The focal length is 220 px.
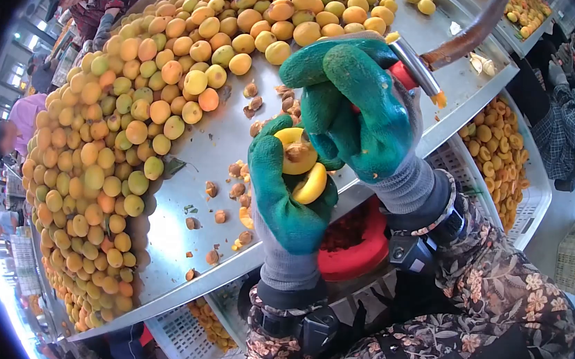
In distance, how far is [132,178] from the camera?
1.096 ft

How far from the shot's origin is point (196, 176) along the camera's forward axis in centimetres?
34.6

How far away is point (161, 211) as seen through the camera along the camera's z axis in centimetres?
35.5

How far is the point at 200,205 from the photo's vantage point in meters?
0.338

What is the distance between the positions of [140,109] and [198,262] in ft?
0.969

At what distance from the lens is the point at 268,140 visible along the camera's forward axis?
18.8cm

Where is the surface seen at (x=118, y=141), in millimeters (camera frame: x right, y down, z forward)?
(-331, -73, 316)

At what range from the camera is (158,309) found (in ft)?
0.924

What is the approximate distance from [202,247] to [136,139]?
0.766ft

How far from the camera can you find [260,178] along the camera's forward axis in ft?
0.595

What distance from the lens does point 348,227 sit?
593mm

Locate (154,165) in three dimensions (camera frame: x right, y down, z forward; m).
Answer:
(-0.242, -0.025, 0.335)

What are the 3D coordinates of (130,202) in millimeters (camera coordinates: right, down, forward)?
(-308, 44, 335)

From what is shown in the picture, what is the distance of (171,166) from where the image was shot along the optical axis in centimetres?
36.1
